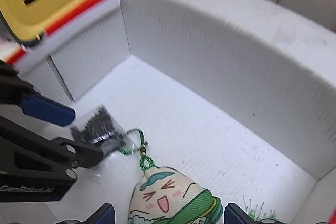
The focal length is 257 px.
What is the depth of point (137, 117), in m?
0.263
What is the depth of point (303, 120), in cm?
18.1
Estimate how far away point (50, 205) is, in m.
0.224
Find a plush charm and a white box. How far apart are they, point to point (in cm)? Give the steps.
Plush charm: at (169, 214), depth ≈ 17.9 cm
White box: at (242, 55), depth ≈ 18.7 cm
Offset across the image ≈ 13.2 cm
Depth offset = 18.7 - 17.9 = 0.8 cm
Distance = √(offset across the image² + depth offset²) = √(13.2² + 0.8²) = 13.2 cm
